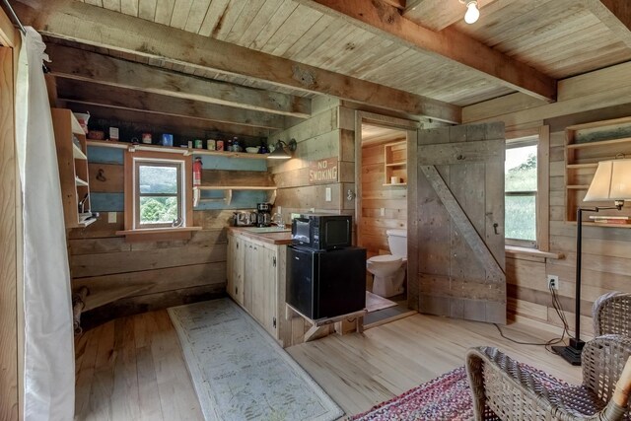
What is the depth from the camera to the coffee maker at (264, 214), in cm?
376.4
